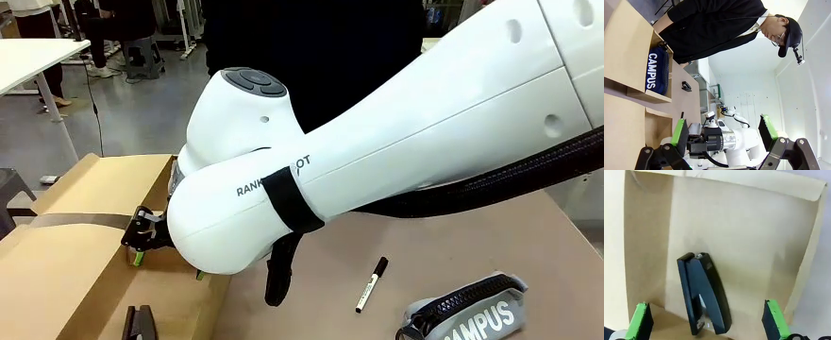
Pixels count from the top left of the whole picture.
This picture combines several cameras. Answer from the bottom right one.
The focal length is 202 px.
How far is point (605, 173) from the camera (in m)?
0.196
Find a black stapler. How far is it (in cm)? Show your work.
Pixel: (704, 294)
Edges: (684, 298), (723, 289)
Span in pixels = sqrt((723 - 684)^2 + (298 - 289)^2) = 40 px
Actual span ≈ 5.4 cm
Depth = focal length * actual span / span in pixels = 202 * 5.4 / 40 = 27.3 cm
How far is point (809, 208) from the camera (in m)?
0.189
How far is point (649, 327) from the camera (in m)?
0.130
